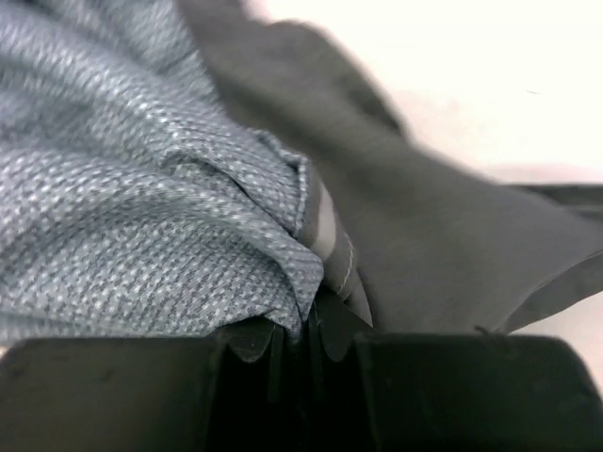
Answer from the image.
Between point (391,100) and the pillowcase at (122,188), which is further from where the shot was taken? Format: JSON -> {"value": "point (391,100)"}
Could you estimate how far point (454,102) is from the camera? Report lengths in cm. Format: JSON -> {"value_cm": 31.9}
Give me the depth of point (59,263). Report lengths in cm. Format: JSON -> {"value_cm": 9.3}
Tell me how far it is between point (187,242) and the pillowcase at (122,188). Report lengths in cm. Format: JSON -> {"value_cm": 2.1}
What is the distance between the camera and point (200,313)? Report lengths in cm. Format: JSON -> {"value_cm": 9.4}
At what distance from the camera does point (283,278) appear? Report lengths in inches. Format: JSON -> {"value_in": 4.0}
